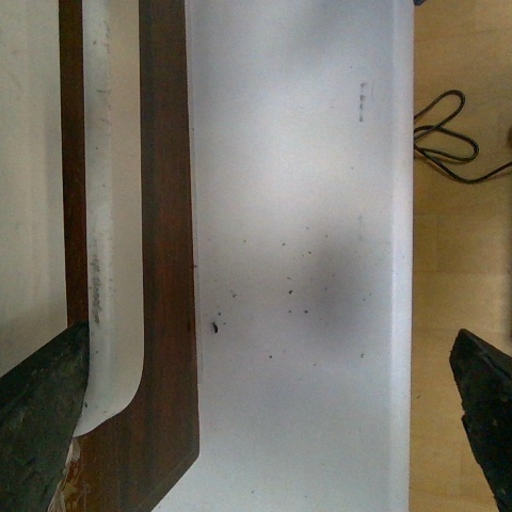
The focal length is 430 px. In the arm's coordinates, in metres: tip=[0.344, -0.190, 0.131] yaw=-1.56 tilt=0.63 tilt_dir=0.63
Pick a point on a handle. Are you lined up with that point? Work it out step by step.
Handle: at (109, 212)
Going straight down, the gripper lands at: (346, 293)
Error right in the image ≈ -0.032 m
Error up in the image ≈ 0.028 m
Image right, in the arm's axes = (cos(yaw), sin(yaw)) = (cos(-1.56), sin(-1.56)) = (0.011, -1.000)
Image up, in the arm's axes = (-sin(yaw), cos(yaw)) = (1.000, 0.011)
Move = error right × image right + error up × image up = -0.032 × (0.011, -1.000) + 0.028 × (1.000, 0.011) = (0.028, 0.032) m
Target = tip + move = (0.344, -0.190) + (0.028, 0.032) = (0.372, -0.158) m
Length of the move = √(0.028² + 0.032²) = 0.043 m
Lined up (within 0.02 m)? 0.043 ≥ 0.02, so no
